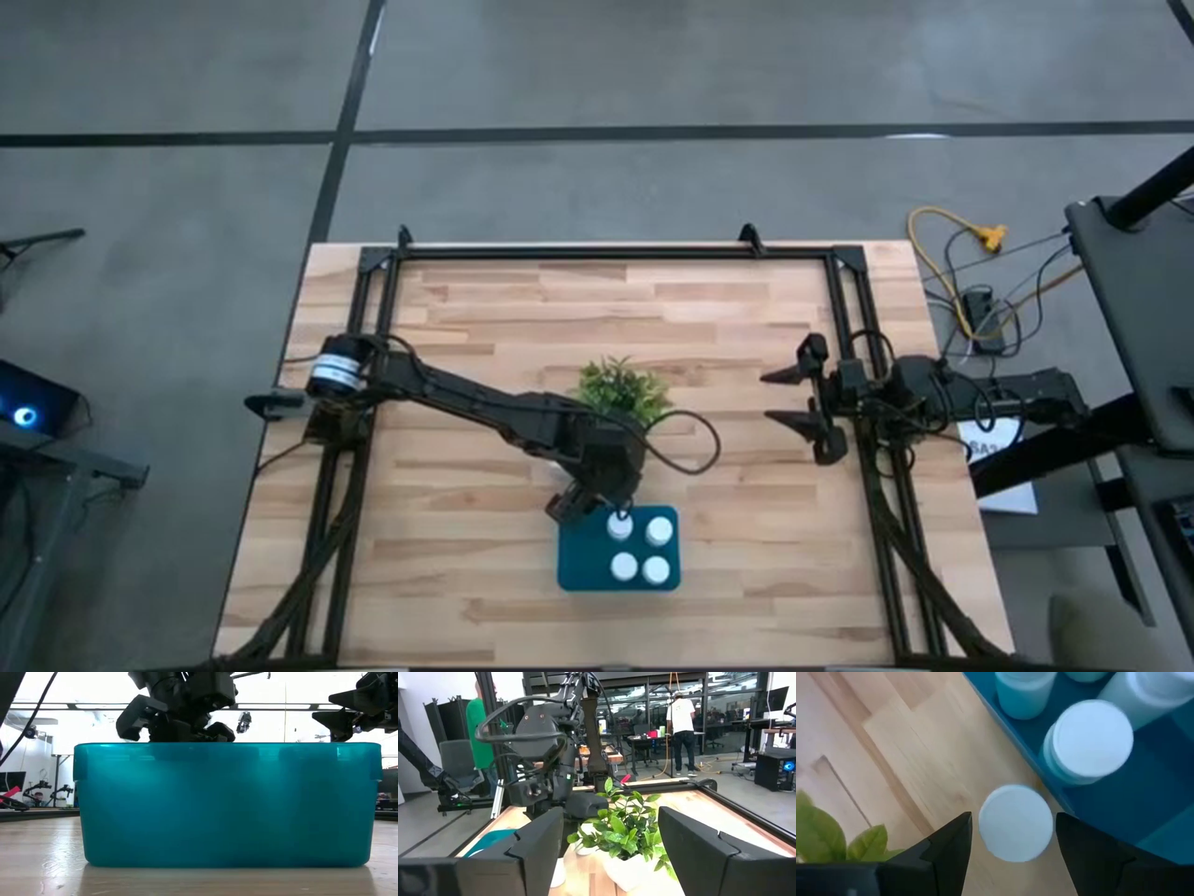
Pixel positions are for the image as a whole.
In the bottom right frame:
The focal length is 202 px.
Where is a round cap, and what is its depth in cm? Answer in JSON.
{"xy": [985, 824], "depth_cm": 9.6}
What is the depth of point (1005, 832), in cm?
9.5
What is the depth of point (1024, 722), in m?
0.164
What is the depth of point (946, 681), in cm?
17.3
